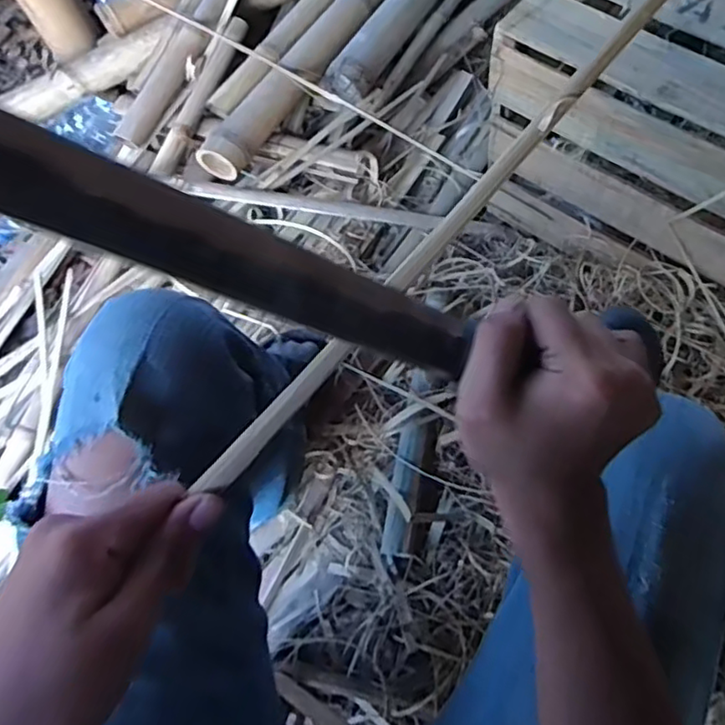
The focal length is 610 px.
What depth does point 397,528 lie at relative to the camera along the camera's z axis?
780 millimetres

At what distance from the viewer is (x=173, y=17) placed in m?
1.050

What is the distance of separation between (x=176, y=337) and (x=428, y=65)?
84.6 cm

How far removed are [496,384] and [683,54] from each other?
1.805ft

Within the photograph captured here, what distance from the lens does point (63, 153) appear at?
9.19 inches

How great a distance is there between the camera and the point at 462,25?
3.550ft

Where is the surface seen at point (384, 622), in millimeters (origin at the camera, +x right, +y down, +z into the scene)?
(34, 280, 778)

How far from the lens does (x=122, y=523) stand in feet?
0.989

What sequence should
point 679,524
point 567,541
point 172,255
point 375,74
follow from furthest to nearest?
point 375,74, point 679,524, point 567,541, point 172,255

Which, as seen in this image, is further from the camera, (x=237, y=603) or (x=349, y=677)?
(x=349, y=677)

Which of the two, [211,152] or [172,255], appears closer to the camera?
[172,255]

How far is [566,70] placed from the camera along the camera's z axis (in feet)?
1.996

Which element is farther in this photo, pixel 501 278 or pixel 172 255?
pixel 501 278

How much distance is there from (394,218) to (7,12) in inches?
40.60

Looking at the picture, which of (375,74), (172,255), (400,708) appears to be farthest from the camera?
(375,74)

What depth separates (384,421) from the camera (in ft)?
2.816

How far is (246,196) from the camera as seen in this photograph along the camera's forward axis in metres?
0.967

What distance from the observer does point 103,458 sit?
1.380 feet

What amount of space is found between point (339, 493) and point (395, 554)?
114 millimetres

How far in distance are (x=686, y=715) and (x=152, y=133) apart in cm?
104.9

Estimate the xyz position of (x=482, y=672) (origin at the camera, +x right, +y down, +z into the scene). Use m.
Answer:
(0.084, 0.195, 0.449)

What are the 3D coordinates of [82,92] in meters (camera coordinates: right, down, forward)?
(-0.516, -0.510, 1.136)

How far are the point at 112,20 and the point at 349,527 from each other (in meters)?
0.956
